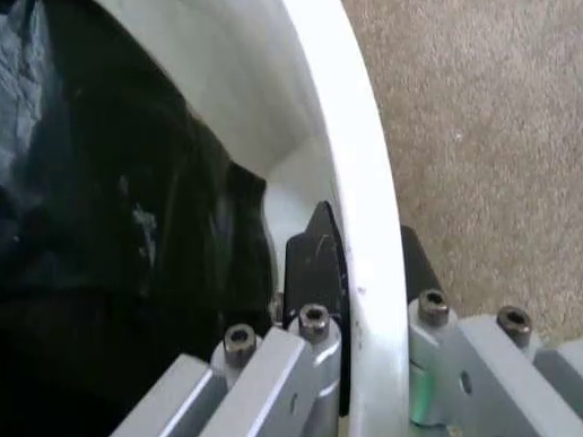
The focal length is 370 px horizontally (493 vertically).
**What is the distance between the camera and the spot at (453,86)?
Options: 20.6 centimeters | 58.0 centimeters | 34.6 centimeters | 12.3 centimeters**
34.6 centimeters

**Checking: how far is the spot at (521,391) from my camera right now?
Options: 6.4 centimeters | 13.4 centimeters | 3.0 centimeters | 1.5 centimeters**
6.4 centimeters

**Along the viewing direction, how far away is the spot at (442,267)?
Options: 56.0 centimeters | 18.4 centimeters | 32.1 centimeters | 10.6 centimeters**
32.1 centimeters

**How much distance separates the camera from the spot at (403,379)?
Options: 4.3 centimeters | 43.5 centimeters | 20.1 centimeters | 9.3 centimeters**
9.3 centimeters

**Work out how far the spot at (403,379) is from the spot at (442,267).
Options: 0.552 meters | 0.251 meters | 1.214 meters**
0.251 meters

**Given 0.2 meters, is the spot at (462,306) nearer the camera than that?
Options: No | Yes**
No

